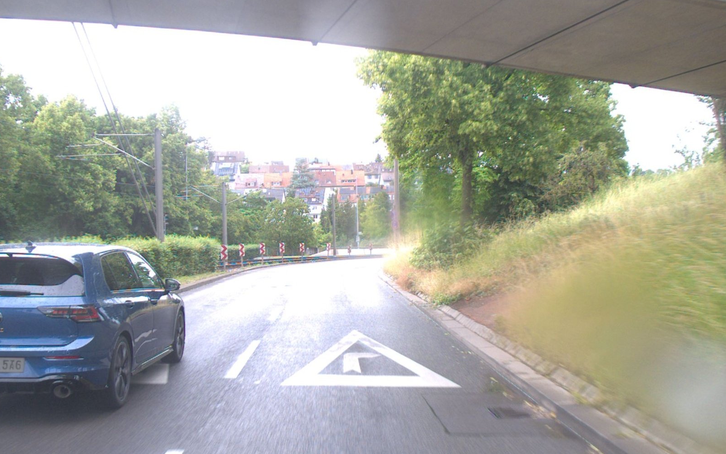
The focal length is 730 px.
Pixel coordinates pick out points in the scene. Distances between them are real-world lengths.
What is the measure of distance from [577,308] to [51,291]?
5810 millimetres

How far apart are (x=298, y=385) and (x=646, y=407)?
3739 mm

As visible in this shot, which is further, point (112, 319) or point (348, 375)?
point (348, 375)

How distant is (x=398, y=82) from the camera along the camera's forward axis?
19.4 metres

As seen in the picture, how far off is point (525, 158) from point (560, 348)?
12.3 m

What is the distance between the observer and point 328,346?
1105cm

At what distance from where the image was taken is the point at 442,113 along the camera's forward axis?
19224 millimetres

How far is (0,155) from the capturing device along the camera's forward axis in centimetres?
4799

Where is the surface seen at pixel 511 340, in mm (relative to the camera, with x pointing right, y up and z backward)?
(2029, -1471, -10021)

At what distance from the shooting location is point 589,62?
14945 mm

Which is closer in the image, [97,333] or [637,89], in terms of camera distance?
[97,333]

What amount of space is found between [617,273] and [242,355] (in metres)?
5.07

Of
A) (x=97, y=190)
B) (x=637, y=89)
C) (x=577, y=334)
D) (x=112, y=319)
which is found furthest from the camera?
(x=97, y=190)

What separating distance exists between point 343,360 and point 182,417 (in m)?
3.53

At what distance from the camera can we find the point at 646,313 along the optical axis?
7.49 meters

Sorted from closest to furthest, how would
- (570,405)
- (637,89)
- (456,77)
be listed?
(570,405) → (637,89) → (456,77)

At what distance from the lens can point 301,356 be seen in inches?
402

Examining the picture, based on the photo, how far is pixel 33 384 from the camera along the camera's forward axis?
5300 mm

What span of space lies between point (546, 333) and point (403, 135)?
1363 centimetres

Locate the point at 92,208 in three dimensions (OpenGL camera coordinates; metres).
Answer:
(-20.21, 1.35, -54.63)

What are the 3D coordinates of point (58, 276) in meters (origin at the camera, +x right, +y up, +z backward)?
(-2.41, -0.37, -5.78)

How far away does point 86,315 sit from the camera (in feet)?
19.0

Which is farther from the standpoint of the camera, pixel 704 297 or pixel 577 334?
pixel 577 334
